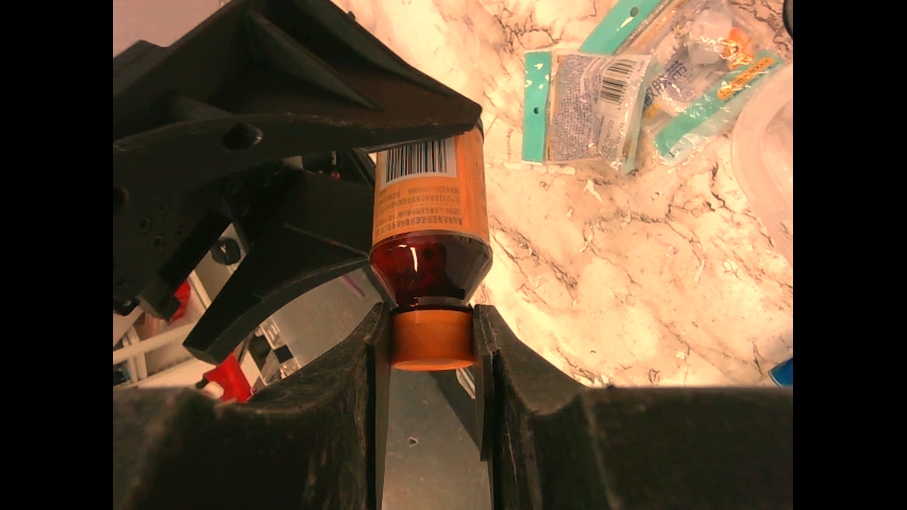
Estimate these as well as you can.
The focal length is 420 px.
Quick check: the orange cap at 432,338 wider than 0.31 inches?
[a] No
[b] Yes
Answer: b
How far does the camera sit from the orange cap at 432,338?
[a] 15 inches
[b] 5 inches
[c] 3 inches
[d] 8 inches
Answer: b
